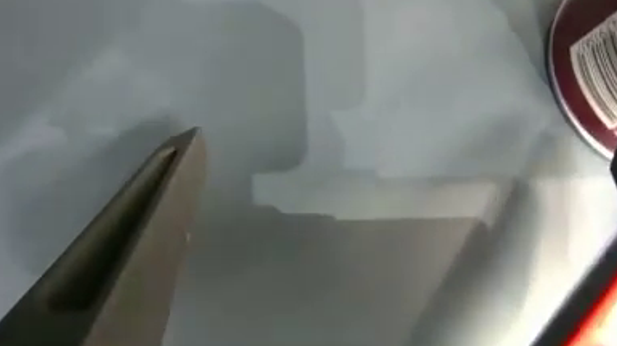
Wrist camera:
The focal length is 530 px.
How far does the spot at pixel (175, 337) lie from the point of view of this shot?
1) 18 mm
2) 138 mm
3) 70 mm
4) 36 mm
=> 2) 138 mm
How far away does the spot at pixel (496, 95) sit from the point where this was shot?
1) 499 mm
2) 149 mm
3) 913 mm
4) 273 mm
=> 2) 149 mm
Between the spot at pixel (577, 345) and the spot at pixel (119, 263), which is at greater depth?
1) the spot at pixel (577, 345)
2) the spot at pixel (119, 263)
=> 1) the spot at pixel (577, 345)
How far back from the lens is the spot at pixel (262, 111)?
1) 149 mm
2) 269 mm
3) 83 mm
4) 46 mm
=> 1) 149 mm
From where this photo was taken, how far away is the spot at pixel (270, 268)?
1) 271 mm
2) 141 mm
3) 38 mm
4) 73 mm
=> 2) 141 mm
